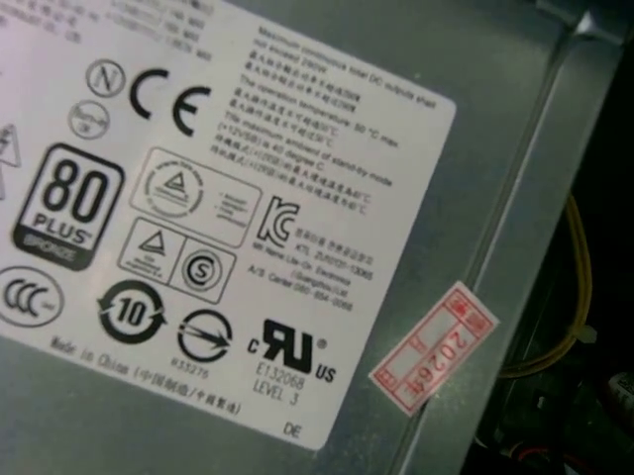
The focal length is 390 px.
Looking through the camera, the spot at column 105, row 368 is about 4.2 centimetres away.
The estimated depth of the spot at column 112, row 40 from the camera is 4.2 centimetres.
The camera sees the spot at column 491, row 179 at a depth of 4.5 centimetres.
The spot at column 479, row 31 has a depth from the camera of 4.4 centimetres.
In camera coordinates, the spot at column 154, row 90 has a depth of 4.2 centimetres.
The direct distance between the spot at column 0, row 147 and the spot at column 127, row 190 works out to 1.4 centimetres.
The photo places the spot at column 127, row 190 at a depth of 4.2 centimetres.
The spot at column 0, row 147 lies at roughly 4.1 centimetres from the camera.
